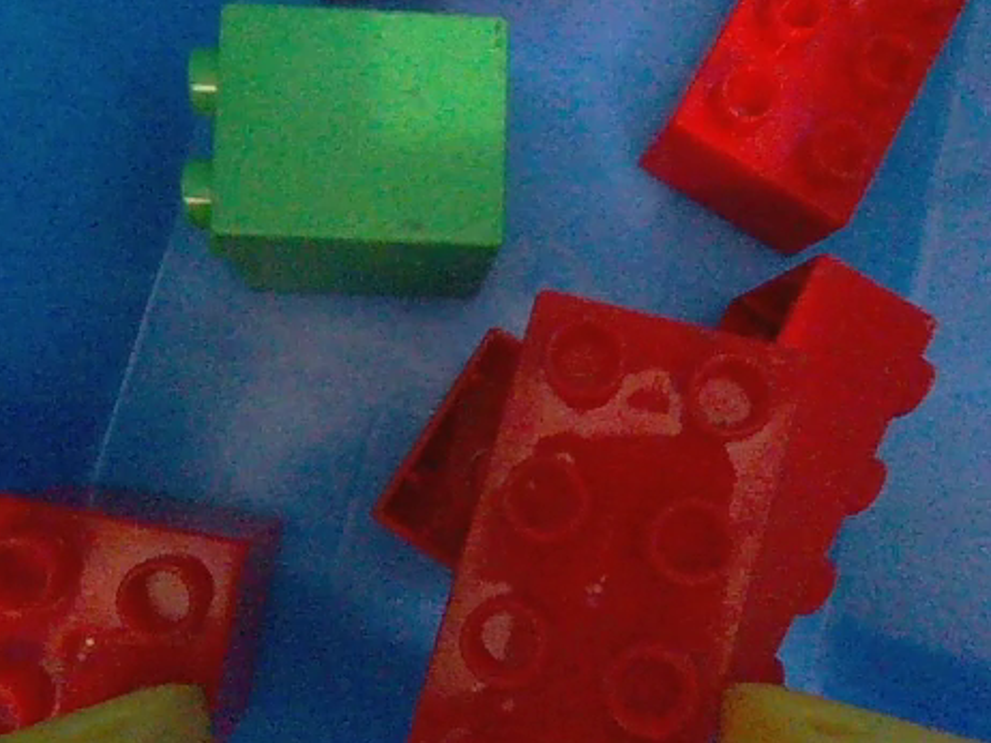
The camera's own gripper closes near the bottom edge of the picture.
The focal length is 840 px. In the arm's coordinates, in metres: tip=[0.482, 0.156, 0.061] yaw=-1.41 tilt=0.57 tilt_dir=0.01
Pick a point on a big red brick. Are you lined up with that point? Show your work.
Big red brick: pixel (608, 623)
Going straight down, the gripper lands at: (461, 728)
Error right in the image ≈ 0.015 m
Error up in the image ≈ 0.012 m
Image right, in the arm's axes = (cos(yaw), sin(yaw)) = (cos(-1.41), sin(-1.41)) = (0.160, -0.987)
Image up, in the arm's axes = (-sin(yaw), cos(yaw)) = (0.987, 0.160)
Move = error right × image right + error up × image up = 0.015 × (0.160, -0.987) + 0.012 × (0.987, 0.160) = (0.014, -0.013) m
Target = tip + move = (0.482, 0.156) + (0.014, -0.013) = (0.496, 0.143) m
Distance to move = √(0.014² + (-0.013)²) = 0.019 m
Lined up (within 0.02 m)? 0.019 < 0.02, so yes
